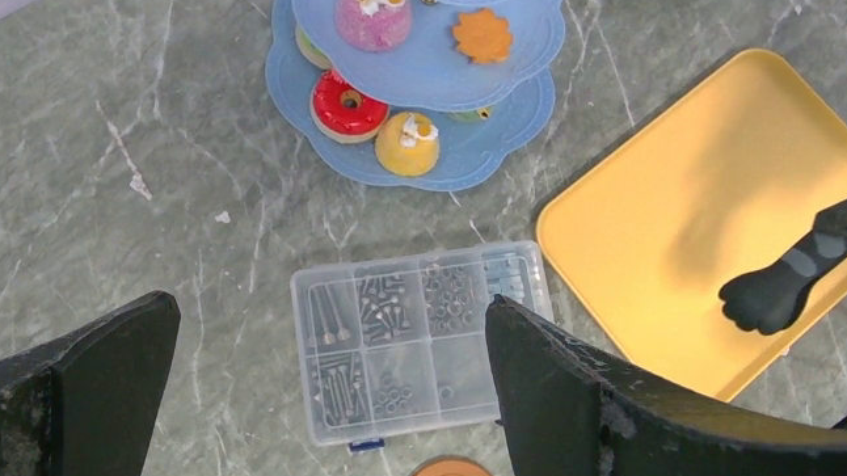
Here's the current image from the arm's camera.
<question>Starting a slow upward pan at the bottom of the picture, which would a viewer see before the other: the red doughnut or the pink cake?
A. the red doughnut
B. the pink cake</question>
<answer>A</answer>
<question>Suppose the picture is drawn on a screen starting at its bottom row. Which shows up first, the red doughnut or the pink cake?
A. the red doughnut
B. the pink cake</question>
<answer>A</answer>
